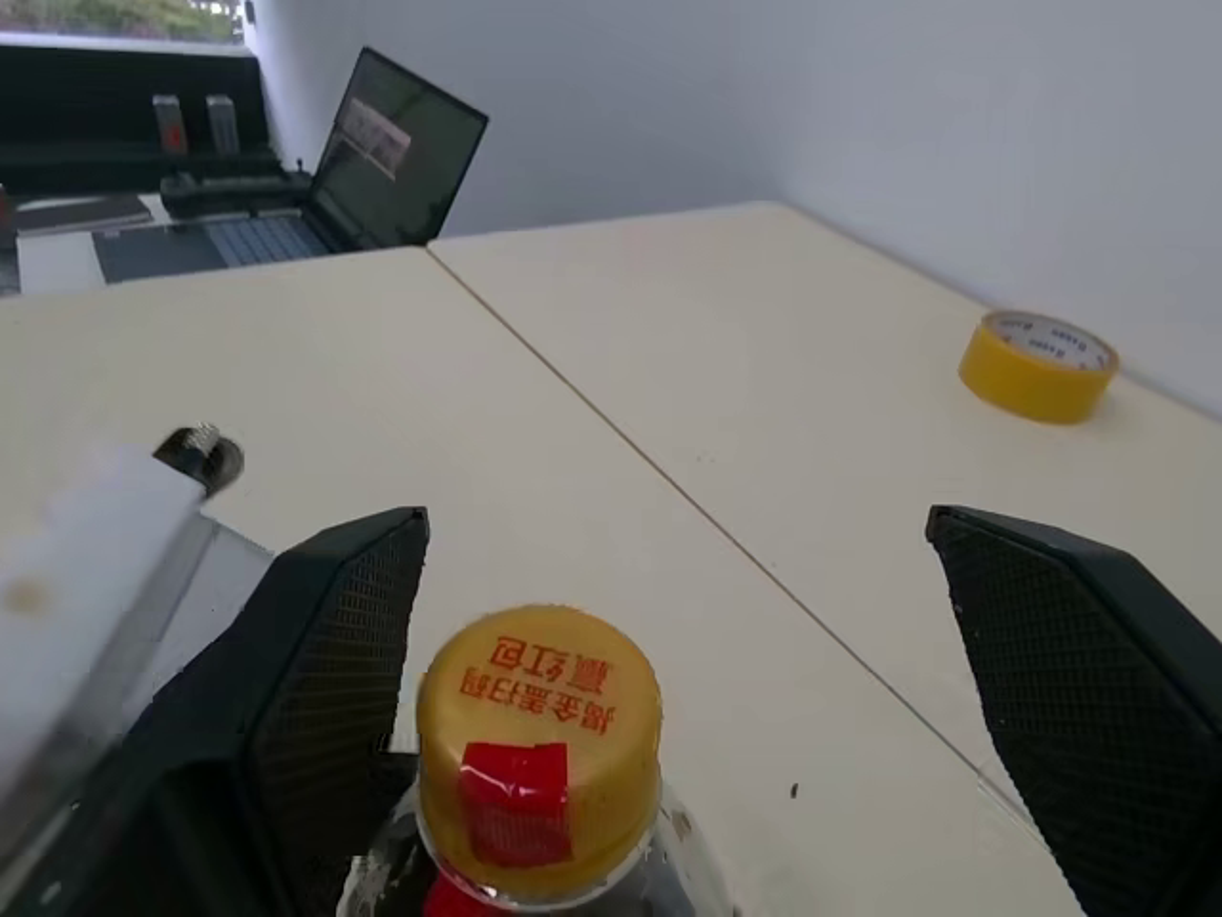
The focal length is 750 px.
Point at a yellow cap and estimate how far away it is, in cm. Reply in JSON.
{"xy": [541, 702], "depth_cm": 8.3}
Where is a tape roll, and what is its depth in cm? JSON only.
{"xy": [1037, 367], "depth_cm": 46.8}
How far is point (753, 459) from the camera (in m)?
0.41
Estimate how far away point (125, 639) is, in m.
0.08
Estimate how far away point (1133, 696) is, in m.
0.07
